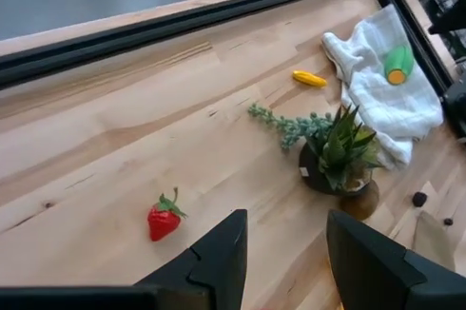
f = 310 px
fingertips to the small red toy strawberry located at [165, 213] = 0.22 m
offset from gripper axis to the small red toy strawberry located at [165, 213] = left: 0.11 m, down: 0.09 m
